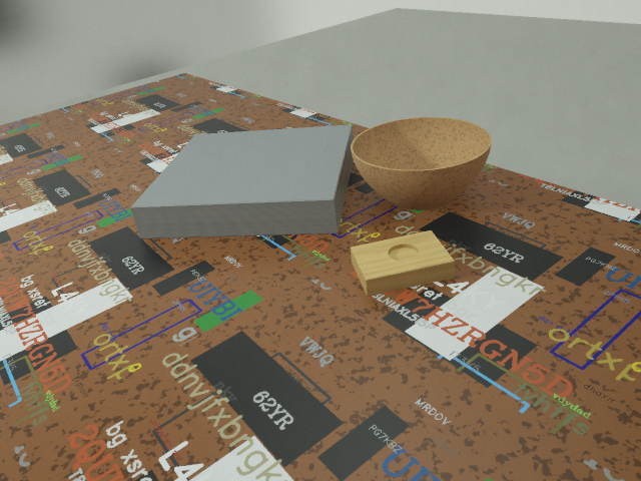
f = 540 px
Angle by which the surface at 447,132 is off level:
72°
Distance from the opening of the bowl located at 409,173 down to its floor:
4.8 centimeters
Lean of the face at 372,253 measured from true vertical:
90°
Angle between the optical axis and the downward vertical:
58°
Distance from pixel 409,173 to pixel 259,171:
14.4 centimeters
